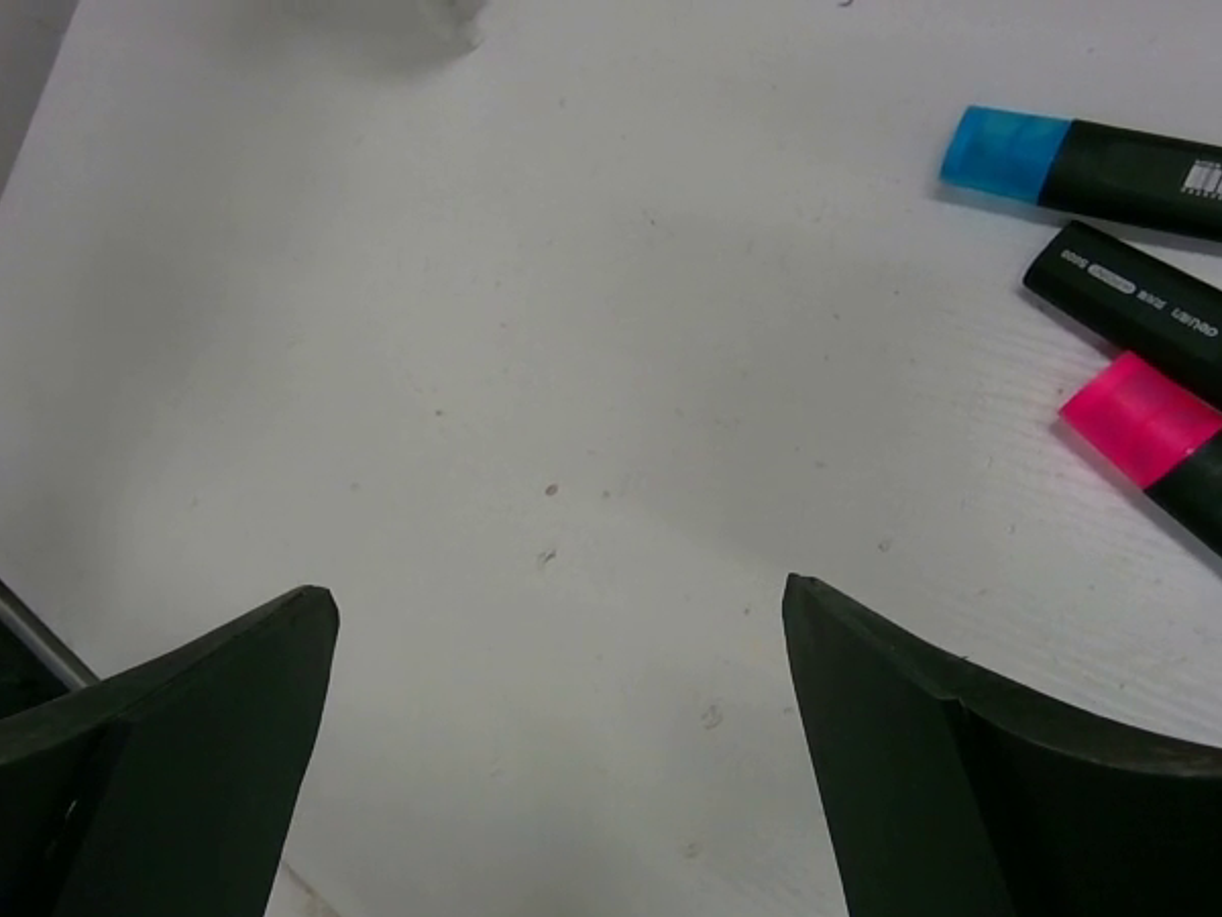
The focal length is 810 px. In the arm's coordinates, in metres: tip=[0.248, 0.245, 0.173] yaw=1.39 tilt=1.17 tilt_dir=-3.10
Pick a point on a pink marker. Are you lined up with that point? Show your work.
Pink marker: at (1163, 439)
Where the gripper would land, going straight down: (776, 642)
Error right in the image ≈ 0.118 m
Error up in the image ≈ 0.049 m
Image right, in the arm's axes = (cos(yaw), sin(yaw)) = (cos(1.39), sin(1.39)) = (0.180, 0.984)
Image up, in the arm's axes = (-sin(yaw), cos(yaw)) = (-0.984, 0.180)
Move = error right * image right + error up * image up = 0.118 * (0.180, 0.984) + 0.049 * (-0.984, 0.180) = (-0.027, 0.125) m
Target = tip + move = (0.248, 0.245) + (-0.027, 0.125) = (0.221, 0.370) m
Distance to move = sqrt((-0.027)^2 + 0.125^2) = 0.128 m
Lined up (within 0.02 m)? 0.128 >= 0.02, so no
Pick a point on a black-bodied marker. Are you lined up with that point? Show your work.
Black-bodied marker: at (1133, 288)
Where the gripper would land, going straight down: (776, 642)
Error right in the image ≈ 0.118 m
Error up in the image ≈ 0.095 m
Image right, in the arm's axes = (cos(yaw), sin(yaw)) = (cos(1.39), sin(1.39)) = (0.180, 0.984)
Image up, in the arm's axes = (-sin(yaw), cos(yaw)) = (-0.984, 0.180)
Move = error right * image right + error up * image up = 0.118 * (0.180, 0.984) + 0.095 * (-0.984, 0.180) = (-0.072, 0.133) m
Target = tip + move = (0.248, 0.245) + (-0.072, 0.133) = (0.176, 0.378) m
Distance to move = sqrt((-0.072)^2 + 0.133^2) = 0.151 m
Lined up (within 0.02 m)? 0.151 >= 0.02, so no
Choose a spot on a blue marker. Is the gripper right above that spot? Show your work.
Blue marker: at (1092, 159)
Where the gripper would land, going straight down: (776, 642)
Error right in the image ≈ 0.113 m
Error up in the image ≈ 0.136 m
Image right, in the arm's axes = (cos(yaw), sin(yaw)) = (cos(1.39), sin(1.39)) = (0.180, 0.984)
Image up, in the arm's axes = (-sin(yaw), cos(yaw)) = (-0.984, 0.180)
Move = error right * image right + error up * image up = 0.113 * (0.180, 0.984) + 0.136 * (-0.984, 0.180) = (-0.113, 0.136) m
Target = tip + move = (0.248, 0.245) + (-0.113, 0.136) = (0.135, 0.381) m
Distance to move = sqrt((-0.113)^2 + 0.136^2) = 0.177 m
Lined up (within 0.02 m)? 0.177 >= 0.02, so no
